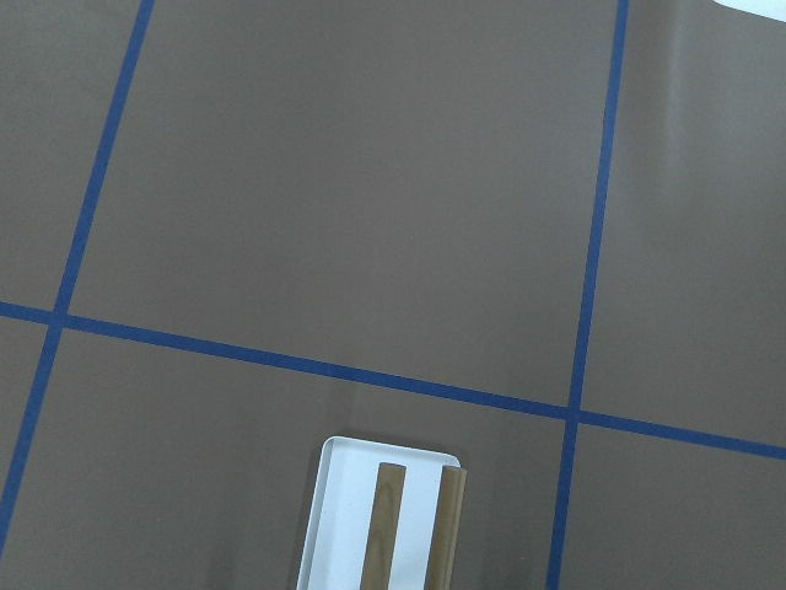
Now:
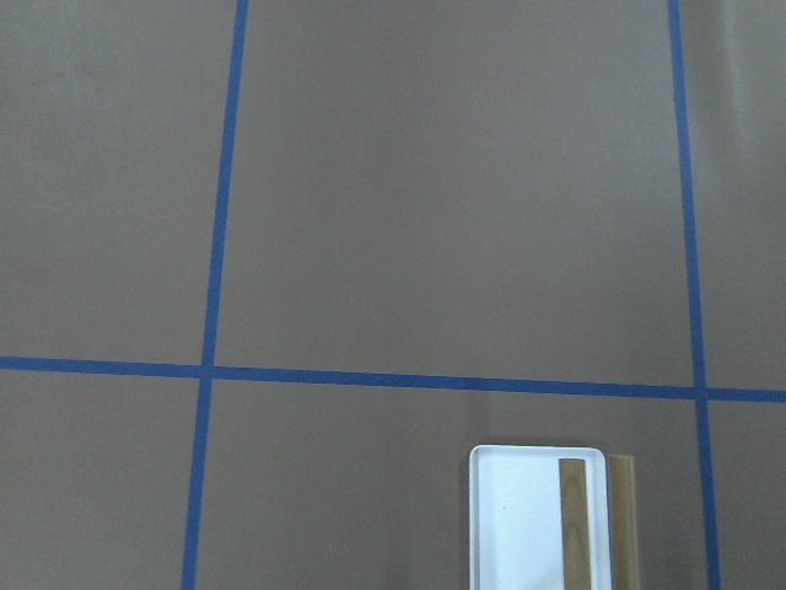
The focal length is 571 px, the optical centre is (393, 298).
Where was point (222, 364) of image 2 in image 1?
[77, 314]
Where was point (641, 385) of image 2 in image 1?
[514, 399]
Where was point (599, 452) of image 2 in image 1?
[455, 461]
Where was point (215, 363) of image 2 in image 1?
[69, 312]
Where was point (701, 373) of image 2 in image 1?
[577, 394]
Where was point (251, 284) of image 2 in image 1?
[122, 233]
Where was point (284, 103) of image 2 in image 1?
[192, 47]
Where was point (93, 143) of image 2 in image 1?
out of view
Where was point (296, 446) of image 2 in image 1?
[142, 411]
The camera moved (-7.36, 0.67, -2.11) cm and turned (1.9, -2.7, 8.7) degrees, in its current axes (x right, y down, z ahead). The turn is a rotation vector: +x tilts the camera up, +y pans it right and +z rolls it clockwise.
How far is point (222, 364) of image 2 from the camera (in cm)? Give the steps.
Same point in image 1: (77, 314)
Lens distortion: small
With the camera's turn undone = (77, 314) rotated by (-1.9, 2.7, -8.7) degrees = (118, 377)
Parallax in x = 118 - 222 = -104 px
Pixels from centre = 118 - 393 = -275 px
Depth = (focal length * move right - pixels from centre * move ahead) / parallax = (571 * (-7.36) - (-275) * (-2.11)) / (-104) = (-4202.56 - 580.25) / (-104) = -4782.81 / (-104) = 46.0 cm
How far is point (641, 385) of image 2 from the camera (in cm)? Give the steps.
Same point in image 1: (514, 399)
Lens distortion: small
With the camera's turn undone = (514, 399) rotated by (-1.9, 2.7, -8.7) degrees = (559, 398)
Parallax in x = 559 - 641 = -82 px
Pixels from centre = 559 - 393 = 166 px
Depth = (focal length * move right - pixels from centre * move ahead) / parallax = (571 * (-7.36) - 166 * (-2.11)) / (-82) = (-4202.56 - (-350.26)) / (-82) = -3852.3 / (-82) = 47.0 cm
